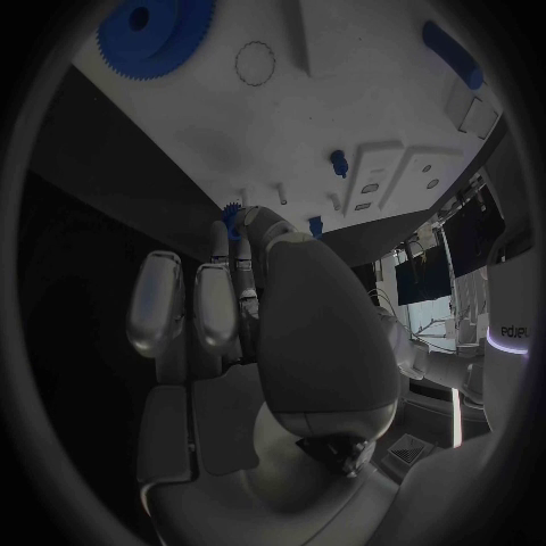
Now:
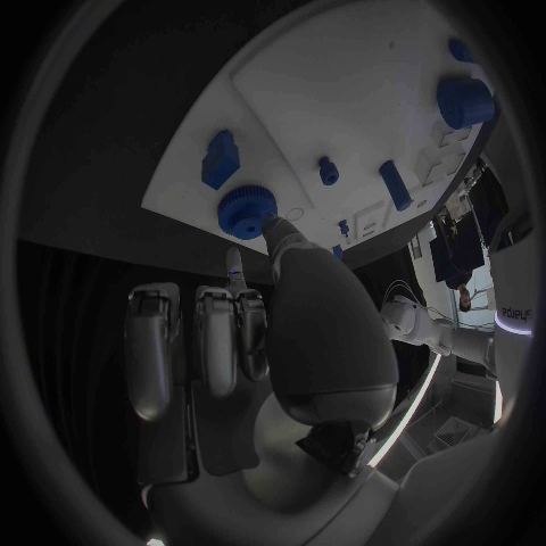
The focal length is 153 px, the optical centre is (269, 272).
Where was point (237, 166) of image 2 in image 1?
moved
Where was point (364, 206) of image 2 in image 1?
[376, 135]
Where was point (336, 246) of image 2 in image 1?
[314, 216]
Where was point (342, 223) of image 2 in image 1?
[338, 154]
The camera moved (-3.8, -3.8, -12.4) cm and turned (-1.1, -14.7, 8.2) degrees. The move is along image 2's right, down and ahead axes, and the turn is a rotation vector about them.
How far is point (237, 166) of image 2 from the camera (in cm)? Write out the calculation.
Match in image 1: it moved, so can't triangulate
Depth by eye ≈ 7.5 cm
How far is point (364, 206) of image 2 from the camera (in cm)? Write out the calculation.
Match in image 1: (376, 135)
Lens distortion: too large to triangulate
Depth by eye ≈ 19.4 cm
